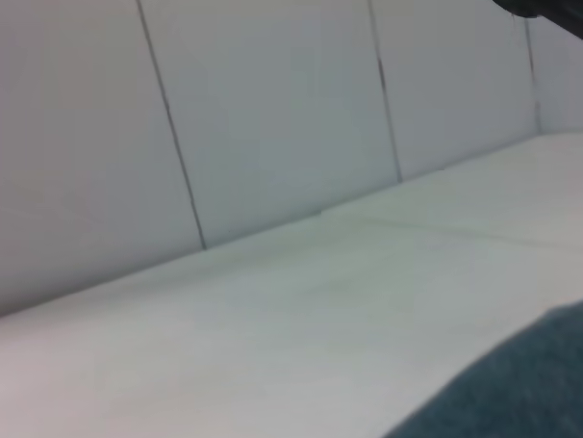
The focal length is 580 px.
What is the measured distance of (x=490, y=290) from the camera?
0.505 metres

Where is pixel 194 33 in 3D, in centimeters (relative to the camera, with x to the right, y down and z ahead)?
(-13.5, -26.0, 81.9)

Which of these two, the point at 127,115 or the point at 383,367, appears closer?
the point at 383,367

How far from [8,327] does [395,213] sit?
534 mm

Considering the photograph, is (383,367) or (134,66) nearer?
(383,367)

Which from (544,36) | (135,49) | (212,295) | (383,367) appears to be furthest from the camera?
(544,36)

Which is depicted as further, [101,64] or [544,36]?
[544,36]

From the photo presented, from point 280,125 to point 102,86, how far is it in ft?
0.884

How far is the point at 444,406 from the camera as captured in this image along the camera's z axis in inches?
12.98

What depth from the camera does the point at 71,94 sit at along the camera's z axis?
760 millimetres

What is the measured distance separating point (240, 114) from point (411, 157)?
34.3 cm

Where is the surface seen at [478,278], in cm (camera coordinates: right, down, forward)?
(17.2, 5.5, 53.7)

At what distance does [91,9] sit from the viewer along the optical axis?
0.752 meters

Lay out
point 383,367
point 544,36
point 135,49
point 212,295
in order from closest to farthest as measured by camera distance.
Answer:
point 383,367 → point 212,295 → point 135,49 → point 544,36

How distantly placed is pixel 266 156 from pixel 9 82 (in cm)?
36.4

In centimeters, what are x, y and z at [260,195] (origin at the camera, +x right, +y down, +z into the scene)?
(-4.9, -3.6, 91.5)

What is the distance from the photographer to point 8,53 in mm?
718

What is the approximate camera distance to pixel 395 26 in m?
0.978

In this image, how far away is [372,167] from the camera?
3.313 ft

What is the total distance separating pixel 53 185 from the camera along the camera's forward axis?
772mm

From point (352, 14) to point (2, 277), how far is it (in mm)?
643

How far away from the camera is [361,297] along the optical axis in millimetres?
553

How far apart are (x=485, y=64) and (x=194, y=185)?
0.601m
